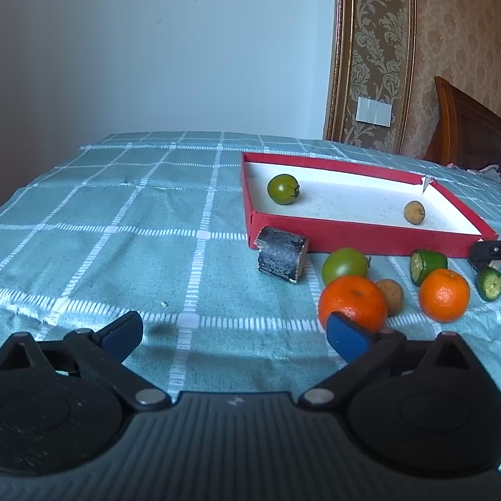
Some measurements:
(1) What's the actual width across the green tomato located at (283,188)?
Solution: ~3.5 cm
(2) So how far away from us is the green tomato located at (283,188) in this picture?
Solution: ~30.3 cm
